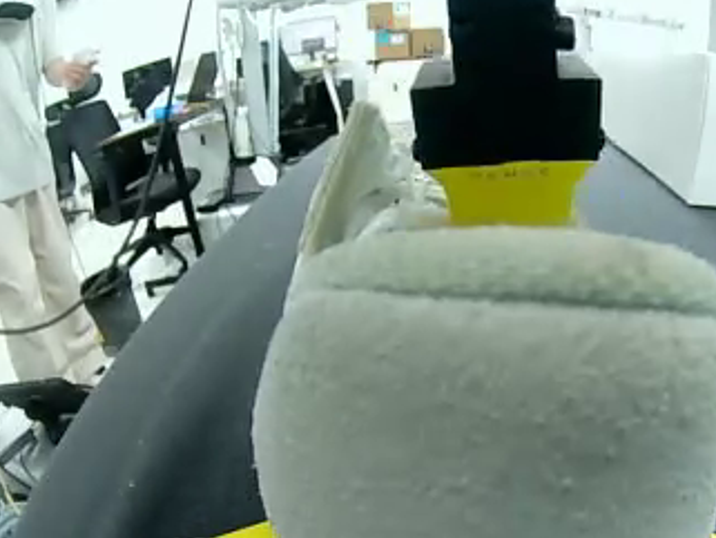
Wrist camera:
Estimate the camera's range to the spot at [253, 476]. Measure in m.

I'd say 0.161 meters.

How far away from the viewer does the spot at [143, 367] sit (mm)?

Its depth is about 240 millimeters.

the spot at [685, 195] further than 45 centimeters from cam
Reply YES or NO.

NO

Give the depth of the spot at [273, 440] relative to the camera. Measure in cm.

Looks like 6.3 centimeters.

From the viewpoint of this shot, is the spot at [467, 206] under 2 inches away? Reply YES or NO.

NO

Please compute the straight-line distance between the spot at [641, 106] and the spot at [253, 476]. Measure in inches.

About 19.8 inches.

